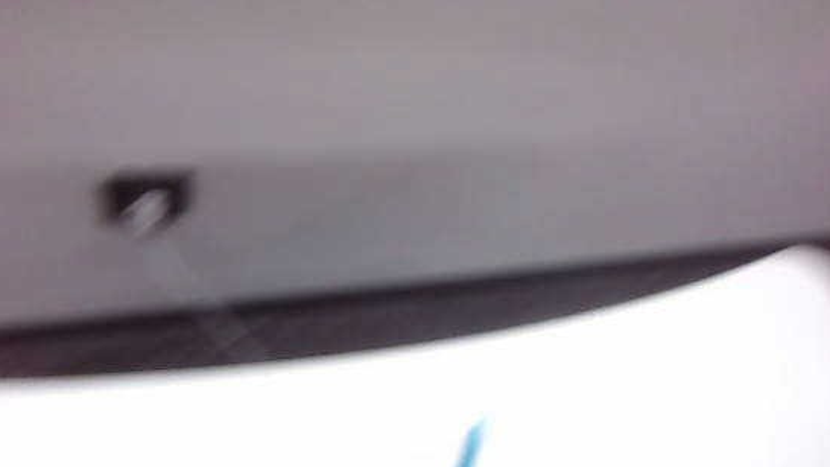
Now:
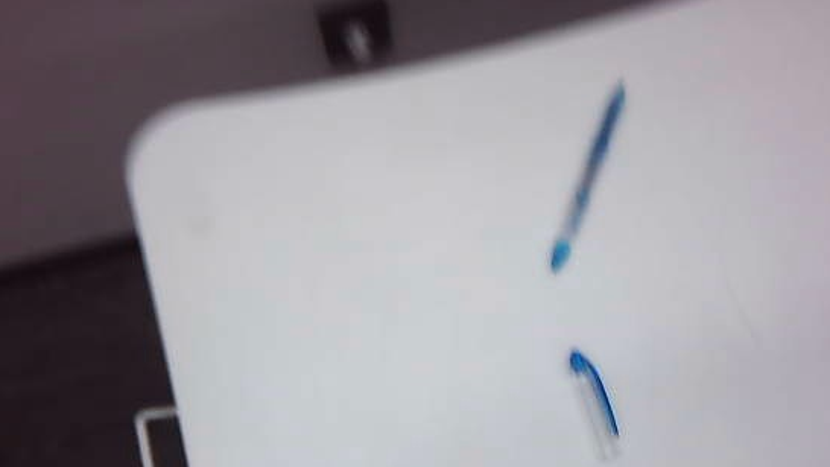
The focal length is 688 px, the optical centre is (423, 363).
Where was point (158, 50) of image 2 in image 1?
out of view
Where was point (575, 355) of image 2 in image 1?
out of view
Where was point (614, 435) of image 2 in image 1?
out of view
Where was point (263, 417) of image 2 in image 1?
out of view
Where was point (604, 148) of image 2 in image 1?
out of view
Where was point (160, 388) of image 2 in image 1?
out of view
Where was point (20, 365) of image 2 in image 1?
out of view
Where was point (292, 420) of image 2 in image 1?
out of view
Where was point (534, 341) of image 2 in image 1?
out of view
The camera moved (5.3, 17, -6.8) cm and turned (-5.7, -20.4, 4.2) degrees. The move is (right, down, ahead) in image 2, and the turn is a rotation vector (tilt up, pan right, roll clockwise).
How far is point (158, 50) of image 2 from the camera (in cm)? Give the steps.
Same point in image 1: out of view, so can't triangulate
Depth by eye ~ 84.0 cm
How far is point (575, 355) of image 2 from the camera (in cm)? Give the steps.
Same point in image 1: out of view, so can't triangulate
Depth by eye ~ 41.1 cm
